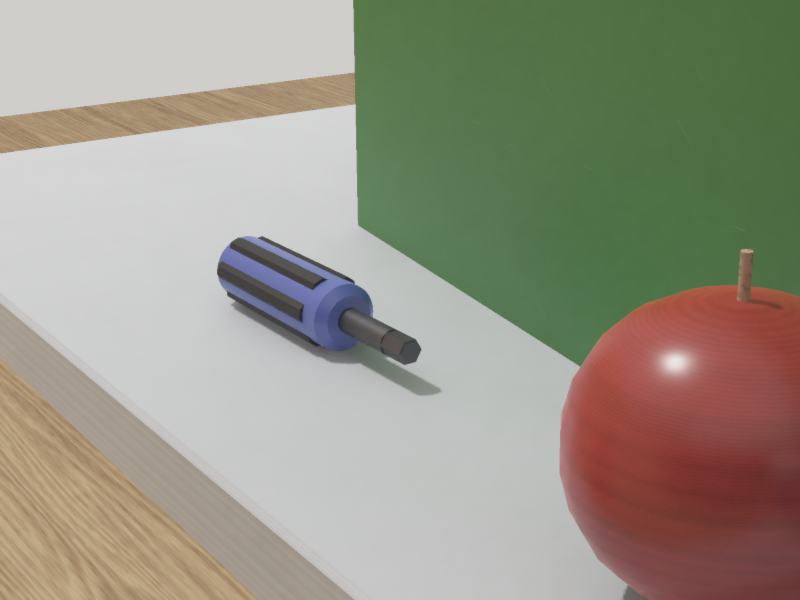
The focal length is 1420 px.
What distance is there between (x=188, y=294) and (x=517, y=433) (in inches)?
6.30

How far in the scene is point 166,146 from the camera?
0.718 m

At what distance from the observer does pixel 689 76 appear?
0.360 meters

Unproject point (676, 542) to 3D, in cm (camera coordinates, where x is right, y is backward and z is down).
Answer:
(5.2, -26.5, 4.5)

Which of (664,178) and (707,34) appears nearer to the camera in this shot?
(707,34)

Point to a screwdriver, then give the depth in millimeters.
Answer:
[307,298], 440 millimeters

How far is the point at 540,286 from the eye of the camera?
44.7 cm

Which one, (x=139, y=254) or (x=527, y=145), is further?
(x=139, y=254)

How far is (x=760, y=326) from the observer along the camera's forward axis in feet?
0.890

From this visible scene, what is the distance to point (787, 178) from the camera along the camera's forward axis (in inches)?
13.04

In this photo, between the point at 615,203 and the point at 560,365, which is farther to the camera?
the point at 560,365

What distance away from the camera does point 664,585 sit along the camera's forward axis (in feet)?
0.898

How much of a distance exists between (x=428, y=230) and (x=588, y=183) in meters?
0.115

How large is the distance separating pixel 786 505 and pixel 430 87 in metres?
0.272

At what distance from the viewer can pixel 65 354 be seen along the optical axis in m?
0.450

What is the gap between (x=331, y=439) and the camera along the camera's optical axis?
1.261 feet

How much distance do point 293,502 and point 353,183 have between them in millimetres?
312

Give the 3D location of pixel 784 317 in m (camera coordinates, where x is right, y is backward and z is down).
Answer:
(0.075, -0.275, 0.003)
